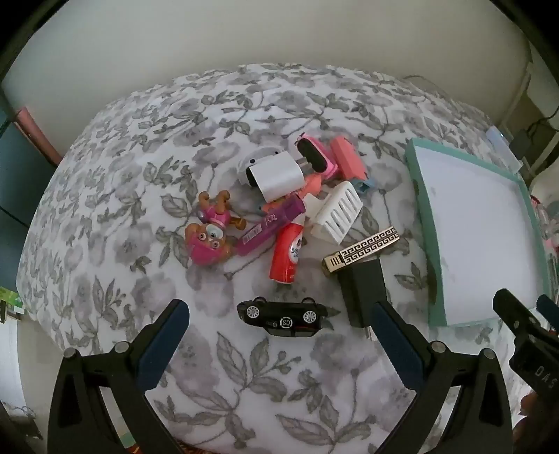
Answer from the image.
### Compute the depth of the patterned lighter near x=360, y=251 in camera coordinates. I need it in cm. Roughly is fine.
Maybe 18 centimeters.

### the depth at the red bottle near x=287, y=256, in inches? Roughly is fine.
The red bottle near x=287, y=256 sits about 7 inches away.

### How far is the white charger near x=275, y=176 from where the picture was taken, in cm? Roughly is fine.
The white charger near x=275, y=176 sits about 19 centimeters away.

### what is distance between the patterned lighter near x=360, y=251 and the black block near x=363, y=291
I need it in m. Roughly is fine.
Around 0.04 meters.

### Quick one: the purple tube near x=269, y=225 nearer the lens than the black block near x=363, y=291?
No.

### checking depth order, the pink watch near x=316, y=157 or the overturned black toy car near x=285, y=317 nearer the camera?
The overturned black toy car, by the look of it.

